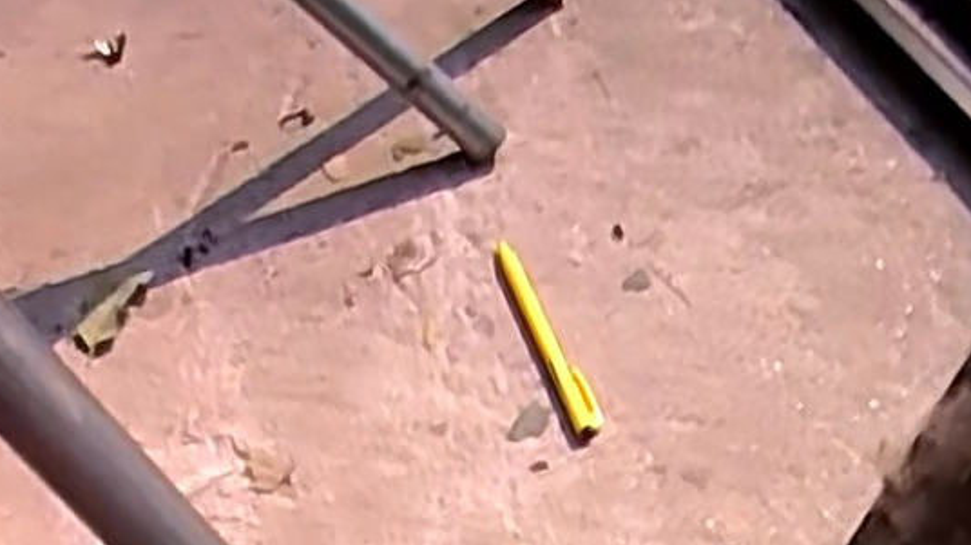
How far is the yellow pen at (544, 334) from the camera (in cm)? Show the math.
Opposite edges: (502, 241), (594, 436)
True span across the view ~ 10.7 cm
Apparent span = sqrt((594 - 502)**2 + (436 - 241)**2) = 216 px
Focal length ~ 1250 px
Depth = focal length * true span / apparent span = 1250 * 10.7 / 216 = 61.9 cm
